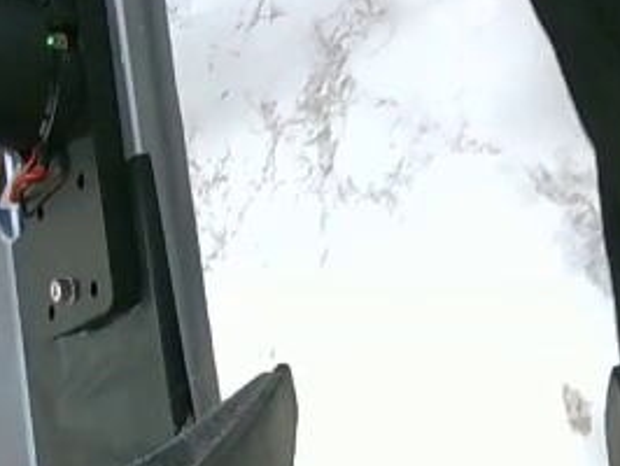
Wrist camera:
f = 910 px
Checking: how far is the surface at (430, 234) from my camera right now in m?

about 0.213 m

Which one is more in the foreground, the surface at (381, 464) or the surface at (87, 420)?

the surface at (381, 464)

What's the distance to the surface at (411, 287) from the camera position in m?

about 0.218 m

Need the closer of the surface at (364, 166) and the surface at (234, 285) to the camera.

the surface at (364, 166)

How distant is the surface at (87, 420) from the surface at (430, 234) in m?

about 0.198 m

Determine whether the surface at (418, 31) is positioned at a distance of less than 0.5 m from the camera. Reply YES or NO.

YES

